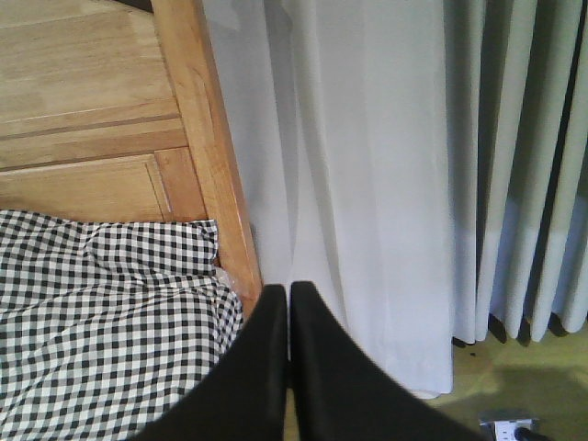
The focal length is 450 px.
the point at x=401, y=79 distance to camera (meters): 0.815
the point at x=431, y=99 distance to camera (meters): 0.821
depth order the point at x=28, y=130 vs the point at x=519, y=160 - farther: point at x=519, y=160
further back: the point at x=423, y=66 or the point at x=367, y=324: point at x=367, y=324
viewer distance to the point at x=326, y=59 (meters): 0.770
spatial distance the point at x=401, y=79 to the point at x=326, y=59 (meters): 0.146
